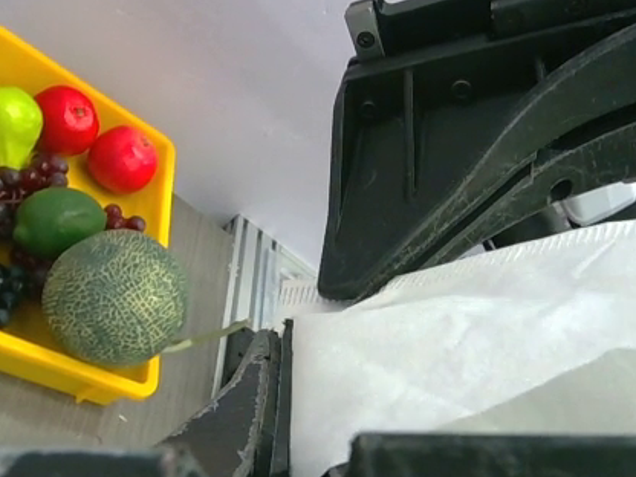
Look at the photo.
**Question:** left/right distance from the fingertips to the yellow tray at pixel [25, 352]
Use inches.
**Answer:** left by 8.4

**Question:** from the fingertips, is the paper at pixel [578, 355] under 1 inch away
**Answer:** no

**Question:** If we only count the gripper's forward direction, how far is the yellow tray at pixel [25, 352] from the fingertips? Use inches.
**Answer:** 6.5

